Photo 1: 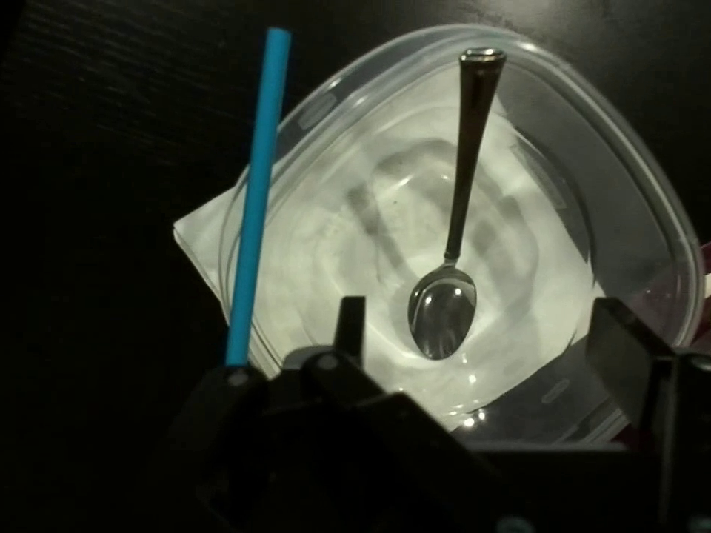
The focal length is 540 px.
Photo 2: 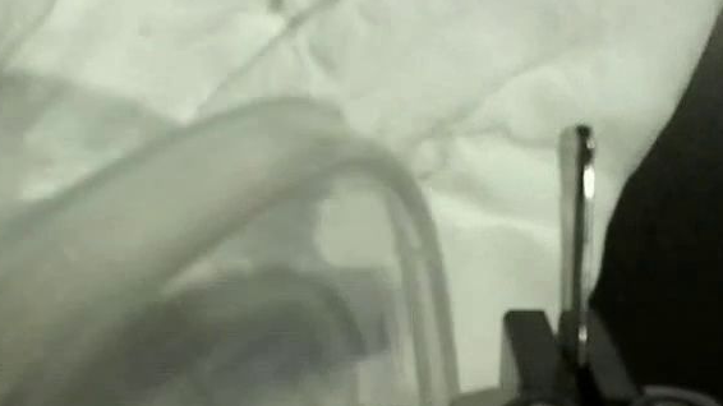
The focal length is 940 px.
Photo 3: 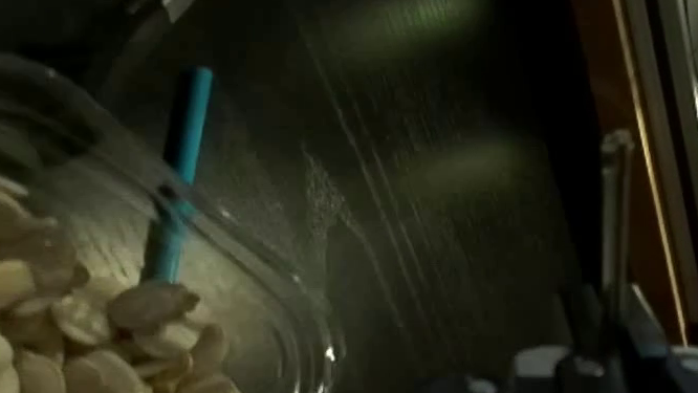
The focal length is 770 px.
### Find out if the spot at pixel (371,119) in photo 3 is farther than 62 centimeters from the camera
No

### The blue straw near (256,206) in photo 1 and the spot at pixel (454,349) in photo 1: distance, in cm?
15.1 centimeters

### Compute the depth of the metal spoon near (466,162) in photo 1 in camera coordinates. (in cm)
20.1 centimeters

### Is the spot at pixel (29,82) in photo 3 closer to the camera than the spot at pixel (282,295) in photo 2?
No

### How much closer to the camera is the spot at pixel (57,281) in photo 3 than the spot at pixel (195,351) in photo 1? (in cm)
6.2 centimeters

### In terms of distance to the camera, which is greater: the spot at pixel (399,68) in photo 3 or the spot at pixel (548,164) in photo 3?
The spot at pixel (548,164) in photo 3

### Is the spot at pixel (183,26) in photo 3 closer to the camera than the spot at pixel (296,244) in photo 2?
No

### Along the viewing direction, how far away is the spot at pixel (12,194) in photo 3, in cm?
23.0 centimeters

